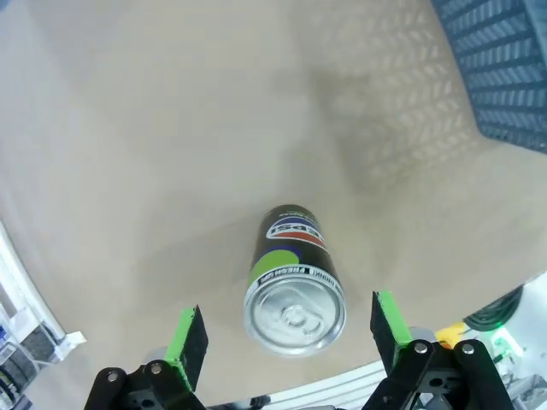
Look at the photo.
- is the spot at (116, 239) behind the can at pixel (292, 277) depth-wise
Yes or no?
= yes
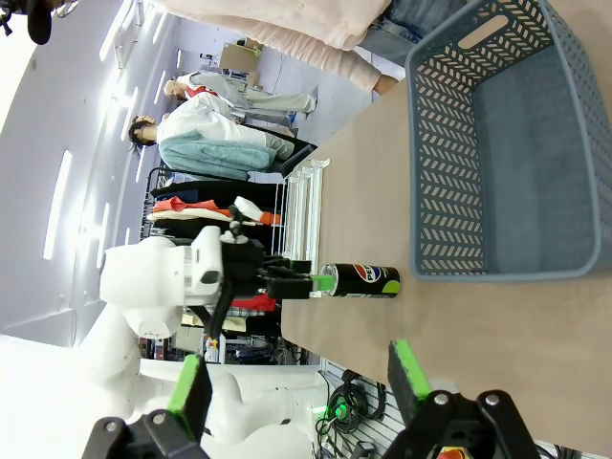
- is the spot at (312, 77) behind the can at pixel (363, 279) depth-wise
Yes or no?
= yes
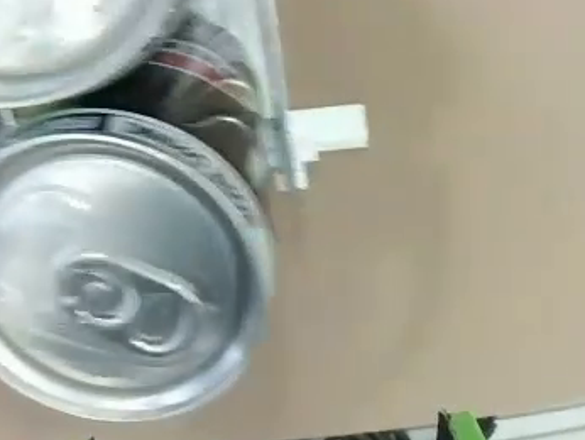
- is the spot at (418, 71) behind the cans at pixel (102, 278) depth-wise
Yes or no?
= yes
